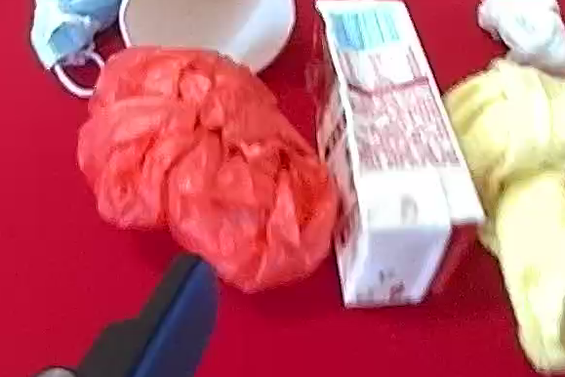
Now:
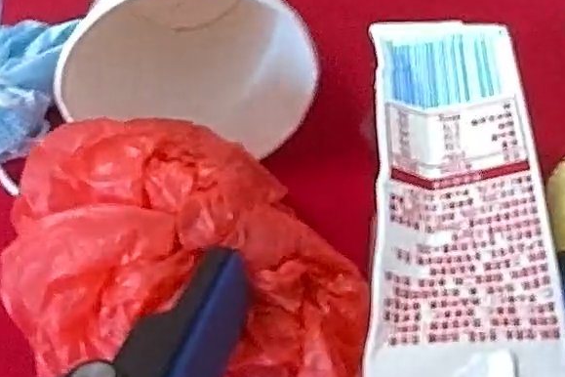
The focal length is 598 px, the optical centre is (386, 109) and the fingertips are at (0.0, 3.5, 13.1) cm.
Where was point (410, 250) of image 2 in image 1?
[366, 126]
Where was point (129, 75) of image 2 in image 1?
[168, 12]
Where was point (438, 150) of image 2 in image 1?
[371, 74]
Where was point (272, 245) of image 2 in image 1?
[262, 129]
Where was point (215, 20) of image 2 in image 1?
out of view
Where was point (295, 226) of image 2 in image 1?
[277, 118]
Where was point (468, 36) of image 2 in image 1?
[380, 9]
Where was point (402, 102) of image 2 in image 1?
[343, 46]
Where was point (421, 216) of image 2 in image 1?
[367, 109]
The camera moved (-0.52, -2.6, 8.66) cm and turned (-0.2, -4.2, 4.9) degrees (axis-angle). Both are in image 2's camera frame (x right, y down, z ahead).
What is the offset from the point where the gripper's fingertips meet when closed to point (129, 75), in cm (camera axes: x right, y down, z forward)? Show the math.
Same point in image 1: (168, 12)
Lens distortion: large, but it has little effect on this depth
Without the rotation = (168, 12) rotated by (0.2, 4.2, -4.9) degrees = (209, 29)
Disparity in x = 209 - 129 = 80 px
Pixels from centre = 209 - 386 = -177 px
Depth = (focal length * move right - pixels from centre * move ahead) / disparity = (598 * (-0.52) - (-177) * 8.66) / 80 = (-310.96 - (-1532.82)) / 80 = 1221.86 / 80 = 15.3 cm
Right of the camera: about -7.0 cm
Down from the camera: about -0.9 cm
Offset = (right, down, depth) - fingertips = (-7.0, -0.9, 15.3) - (0.0, 3.5, 13.1) = (-7.0, -4.4, 2.2) cm
Would closing now pinch that exact spot? no
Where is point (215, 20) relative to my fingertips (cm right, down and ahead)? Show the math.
Same point in image 1: out of view, so can't triangulate
Depth by eye: about 15.9 cm
Right of the camera: about -4.7 cm
Down from the camera: about -2.5 cm
Offset = (right, down, depth) - fingertips = (-4.7, -2.5, 15.9) - (0.0, 3.5, 13.1) = (-4.7, -6.0, 2.8) cm
Would closing now pinch that exact spot? no
